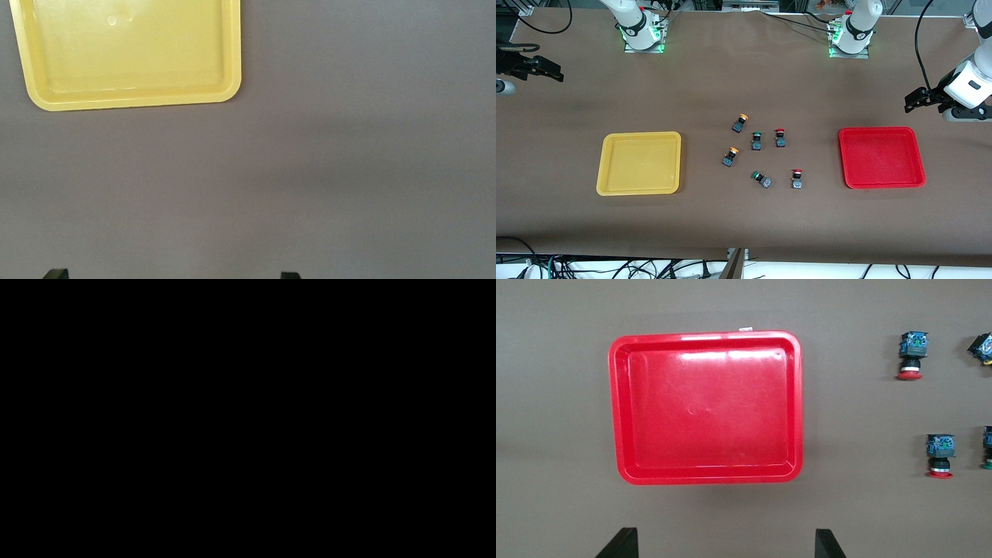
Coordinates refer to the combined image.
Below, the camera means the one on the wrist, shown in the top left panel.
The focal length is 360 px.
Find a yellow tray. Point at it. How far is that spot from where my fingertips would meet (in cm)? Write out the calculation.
Where the fingertips would meet: pixel (177, 278), depth ≈ 16.4 cm
Yellow tray: pixel (125, 12), depth ≈ 54.9 cm
Ahead = object depth - fingertip depth = 54.9 - 16.4 = 38.5 cm
Right of the fingertips ≈ -10.6 cm
Down from the fingertips ≈ -26.8 cm
Distance = √(ahead² + right² + down²) = √(38.5² + (-10.6)² + (-26.8)²) = 48.1 cm
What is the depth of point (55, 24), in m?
0.55
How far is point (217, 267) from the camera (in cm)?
68.7
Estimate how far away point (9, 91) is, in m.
0.58
